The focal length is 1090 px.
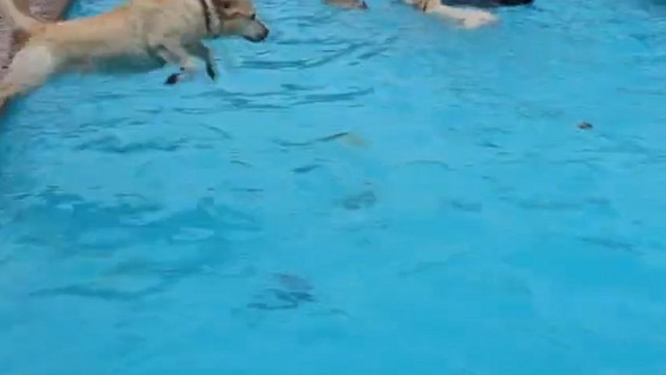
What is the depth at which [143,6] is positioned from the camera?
17.7 feet

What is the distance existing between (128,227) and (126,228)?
2cm

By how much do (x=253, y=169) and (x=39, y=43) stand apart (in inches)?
60.4

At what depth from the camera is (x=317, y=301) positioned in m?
4.84

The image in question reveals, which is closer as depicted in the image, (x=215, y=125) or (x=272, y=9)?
(x=215, y=125)

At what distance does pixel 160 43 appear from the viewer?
215 inches

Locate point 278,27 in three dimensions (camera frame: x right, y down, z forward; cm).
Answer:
(-50, -146, 993)

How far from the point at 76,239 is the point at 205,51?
121cm

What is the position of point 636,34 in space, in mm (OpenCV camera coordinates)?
(2681, -1353, 9714)

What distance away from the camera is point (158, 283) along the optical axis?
493cm

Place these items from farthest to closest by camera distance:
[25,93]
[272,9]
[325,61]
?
1. [272,9]
2. [325,61]
3. [25,93]

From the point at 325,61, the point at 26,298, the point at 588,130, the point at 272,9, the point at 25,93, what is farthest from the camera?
the point at 272,9

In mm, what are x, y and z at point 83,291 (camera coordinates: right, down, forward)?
(-1094, 453, 4772)

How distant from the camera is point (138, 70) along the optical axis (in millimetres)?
5614

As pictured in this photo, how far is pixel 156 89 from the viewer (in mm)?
7980

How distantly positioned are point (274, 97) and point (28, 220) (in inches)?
109

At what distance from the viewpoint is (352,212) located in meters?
5.75

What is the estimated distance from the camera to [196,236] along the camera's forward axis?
17.8ft

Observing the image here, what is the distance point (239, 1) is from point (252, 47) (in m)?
3.70

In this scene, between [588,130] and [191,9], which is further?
[588,130]

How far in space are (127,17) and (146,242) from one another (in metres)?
1.12

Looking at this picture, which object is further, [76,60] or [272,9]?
[272,9]

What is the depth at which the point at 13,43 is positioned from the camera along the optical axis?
25.3 ft
